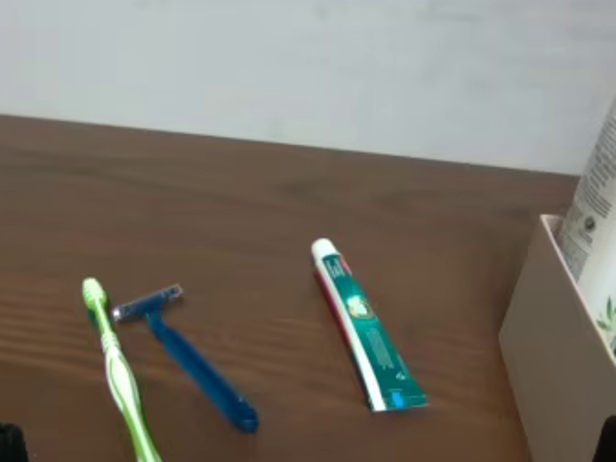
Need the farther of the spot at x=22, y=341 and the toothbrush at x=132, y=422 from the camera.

The spot at x=22, y=341 is more distant.

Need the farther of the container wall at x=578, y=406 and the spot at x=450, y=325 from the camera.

The spot at x=450, y=325 is more distant.

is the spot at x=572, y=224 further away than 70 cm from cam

no

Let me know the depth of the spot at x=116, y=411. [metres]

Roughly 0.303 m from the viewpoint.

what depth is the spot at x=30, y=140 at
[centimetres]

Roughly 57.5 cm from the viewpoint.

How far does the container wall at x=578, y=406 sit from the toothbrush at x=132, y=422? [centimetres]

~20.5 cm

